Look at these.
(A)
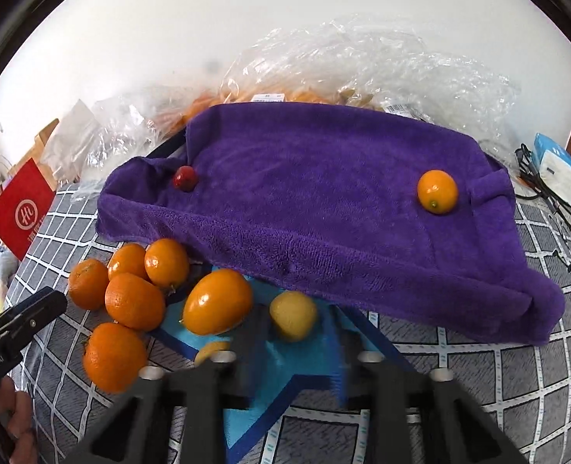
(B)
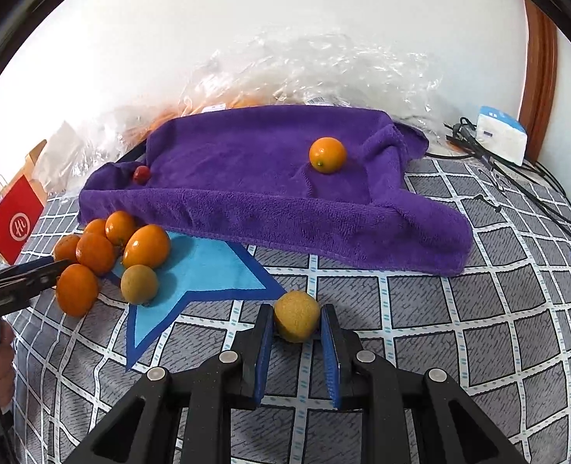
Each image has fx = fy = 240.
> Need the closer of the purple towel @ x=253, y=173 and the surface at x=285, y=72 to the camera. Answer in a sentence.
The purple towel @ x=253, y=173 is nearer the lens.
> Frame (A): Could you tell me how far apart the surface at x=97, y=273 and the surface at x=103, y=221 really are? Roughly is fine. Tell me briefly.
Estimated: 7 centimeters.
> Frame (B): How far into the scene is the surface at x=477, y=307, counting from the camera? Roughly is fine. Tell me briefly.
Estimated at 10 centimeters.
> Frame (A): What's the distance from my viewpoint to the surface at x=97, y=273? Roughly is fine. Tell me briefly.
Depth: 13 centimeters.
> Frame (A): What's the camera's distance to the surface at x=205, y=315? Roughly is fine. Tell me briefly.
Maybe 11 centimeters.
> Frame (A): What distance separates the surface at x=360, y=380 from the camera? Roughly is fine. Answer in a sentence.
It's 6 centimeters away.
